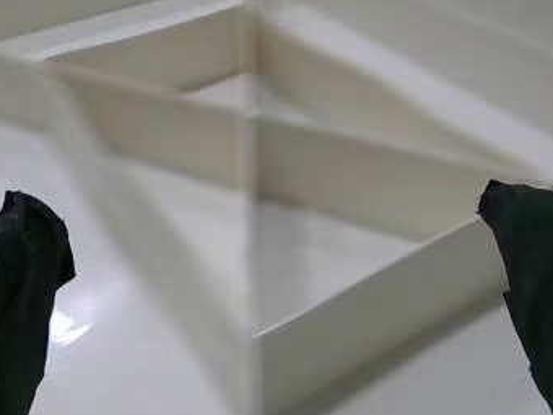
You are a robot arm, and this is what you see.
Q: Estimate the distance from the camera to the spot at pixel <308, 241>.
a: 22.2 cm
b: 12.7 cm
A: a
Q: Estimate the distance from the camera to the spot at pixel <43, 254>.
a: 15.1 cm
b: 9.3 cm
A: b
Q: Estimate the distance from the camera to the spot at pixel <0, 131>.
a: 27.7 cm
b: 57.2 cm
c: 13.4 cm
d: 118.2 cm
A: a
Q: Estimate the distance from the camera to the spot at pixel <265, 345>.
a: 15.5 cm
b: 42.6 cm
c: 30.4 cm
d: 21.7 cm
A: a
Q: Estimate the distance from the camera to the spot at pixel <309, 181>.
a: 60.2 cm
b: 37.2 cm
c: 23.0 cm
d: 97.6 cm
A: c
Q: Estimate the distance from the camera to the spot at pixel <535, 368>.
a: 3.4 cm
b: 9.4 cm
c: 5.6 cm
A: b
